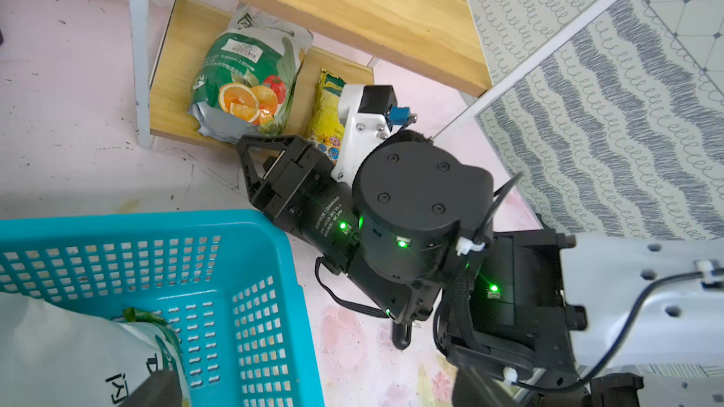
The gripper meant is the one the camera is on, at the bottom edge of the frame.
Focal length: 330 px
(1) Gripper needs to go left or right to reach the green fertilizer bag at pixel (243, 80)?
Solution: Left.
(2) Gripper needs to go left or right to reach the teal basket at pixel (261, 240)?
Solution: Left.
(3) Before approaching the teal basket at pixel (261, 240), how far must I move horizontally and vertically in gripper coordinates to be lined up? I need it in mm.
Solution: Left: 46 mm, then down: 60 mm.
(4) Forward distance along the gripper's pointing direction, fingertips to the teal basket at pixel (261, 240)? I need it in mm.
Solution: 165 mm.
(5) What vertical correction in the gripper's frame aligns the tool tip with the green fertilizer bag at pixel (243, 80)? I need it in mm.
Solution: Up: 42 mm.
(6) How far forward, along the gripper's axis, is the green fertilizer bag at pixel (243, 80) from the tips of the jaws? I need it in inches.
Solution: 10.9 in.
